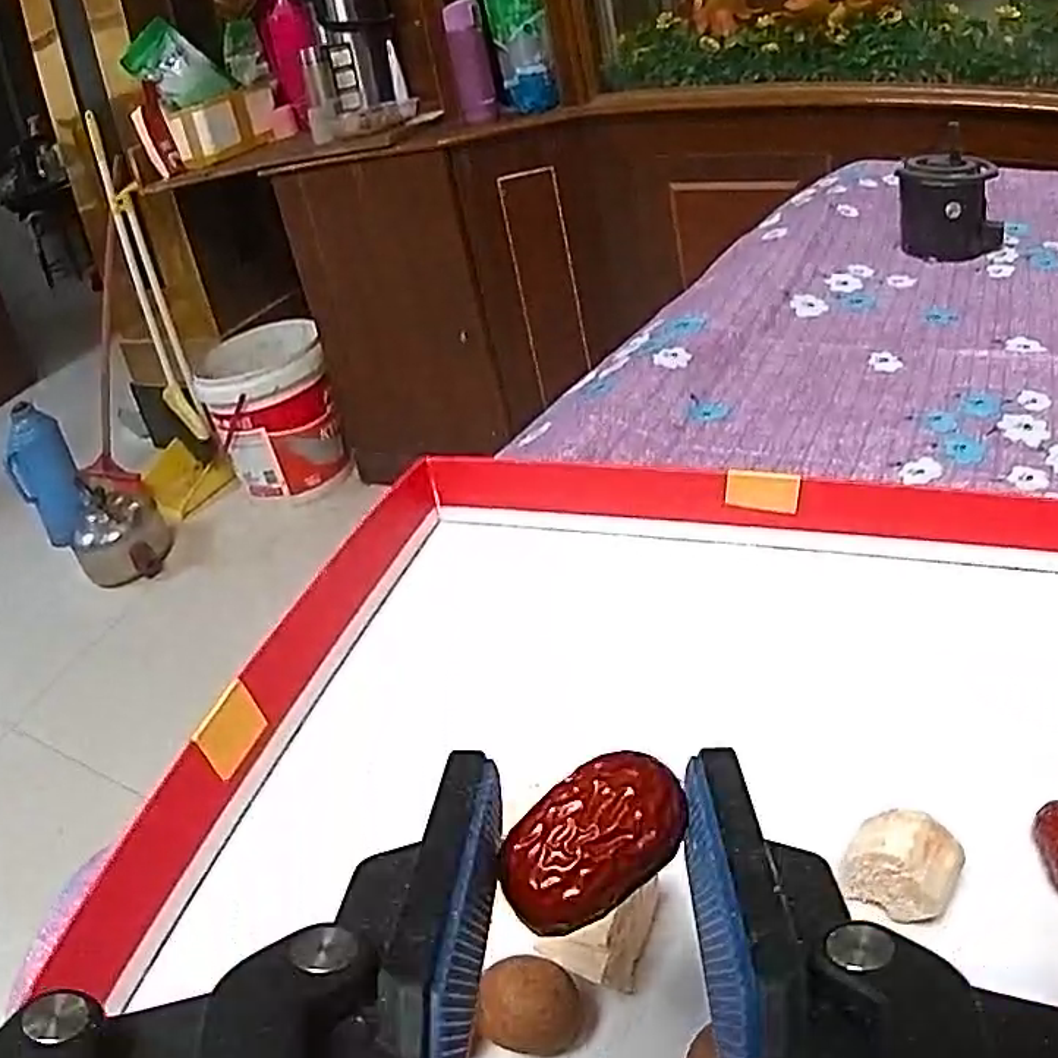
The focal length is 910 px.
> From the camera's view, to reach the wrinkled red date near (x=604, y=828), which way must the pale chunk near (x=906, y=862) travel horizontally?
Left
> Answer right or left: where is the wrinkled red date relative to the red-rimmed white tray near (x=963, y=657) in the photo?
Left
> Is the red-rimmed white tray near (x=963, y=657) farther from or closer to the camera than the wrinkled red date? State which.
Farther
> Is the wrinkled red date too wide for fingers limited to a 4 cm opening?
Nope
